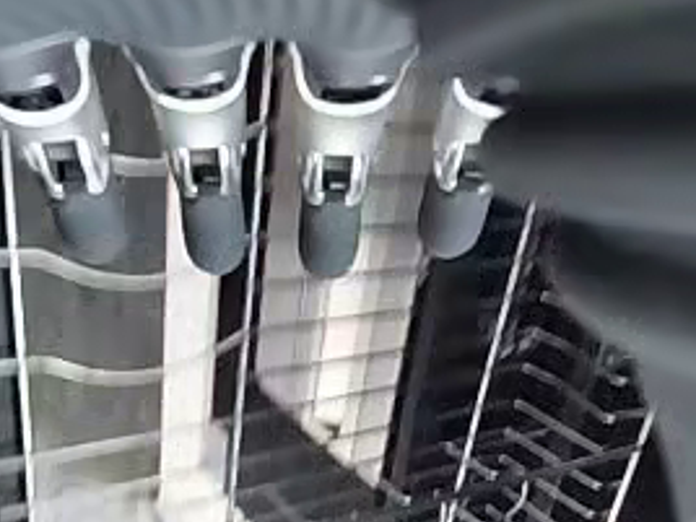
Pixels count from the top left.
Q1. From the camera's viewpoint, is the point at (505, 53) closer in than the point at (359, 138)? Format: JSON
A1. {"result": true}

Q2. Please estimate how far the point at (505, 53) lies from the point at (601, 154). I need it in metres. Format: JSON
A2. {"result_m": 0.011}

Q3. What's the depth to the point at (22, 71) (metres)? Format: JSON
A3. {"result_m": 0.111}

Q4. At what distance from the camera does the point at (601, 154) appear (metres)? Format: JSON
A4. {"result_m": 0.063}

Q5. Is the separation between the point at (660, 284) and the camera under 0.04m? Format: JSON
A5. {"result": false}

Q6. Please report the distance between the lens and the point at (533, 175). I need it in metres. Format: JSON
A6. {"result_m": 0.069}

Q7. If I drew a straight line from the point at (533, 175) to the point at (40, 40), how long would it be (metres)? Format: JSON
A7. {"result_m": 0.063}

